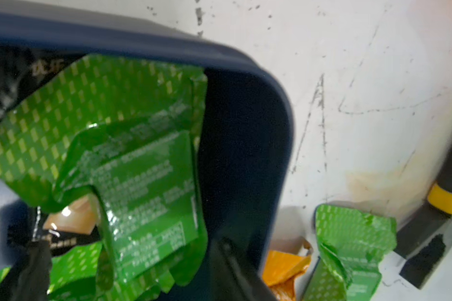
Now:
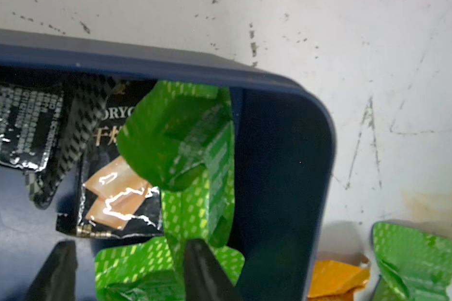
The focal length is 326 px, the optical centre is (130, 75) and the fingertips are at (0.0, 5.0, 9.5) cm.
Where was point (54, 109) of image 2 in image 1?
out of view
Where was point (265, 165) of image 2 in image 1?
[210, 155]
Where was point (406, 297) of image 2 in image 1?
[343, 279]
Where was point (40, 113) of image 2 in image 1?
out of view
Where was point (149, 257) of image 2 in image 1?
[70, 265]
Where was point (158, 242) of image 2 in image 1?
[81, 250]
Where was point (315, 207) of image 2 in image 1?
[269, 197]
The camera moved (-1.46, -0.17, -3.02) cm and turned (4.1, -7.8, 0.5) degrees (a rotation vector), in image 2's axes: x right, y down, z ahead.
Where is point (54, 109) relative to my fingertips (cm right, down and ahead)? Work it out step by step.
Match in image 1: out of view, so can't triangulate
Depth by eye ~ 11.9 cm
Right of the camera = (x - centre x) * depth / focal length = (54 - 130) * 11.9 / 326 = -2.8 cm
Down from the camera = (y - centre y) * depth / focal length = (109 - 75) * 11.9 / 326 = 1.2 cm
From the fingertips = (right, down, depth) - fingertips = (-2.8, 1.2, 11.9) - (0.0, 5.0, 9.5) = (-2.8, -3.8, 2.4) cm
Between the fingers? no
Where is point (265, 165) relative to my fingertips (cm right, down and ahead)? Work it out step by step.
Match in image 1: (210, 155)
Lens distortion: small
With the camera's turn undone = (210, 155) rotated by (-4.1, 7.8, -0.5) degrees = (262, 184)
Parallax in y = 184 - 165 = 19 px
Pixels from centre = 184 - 75 = 109 px
Depth = (focal length * move down - pixels from centre * move ahead) / parallax = (326 * (-0.17) - 109 * (-3.02)) / 19 = (-55.42 - (-329.18)) / 19 = 273.76 / 19 = 14.4 cm
Right of the camera ~ 6.0 cm
Down from the camera ~ 3.7 cm
From the fingertips = (right, down, depth) - fingertips = (6.0, 3.7, 14.4) - (0.0, 5.0, 9.5) = (6.0, -1.3, 4.9) cm
Between the fingers? no
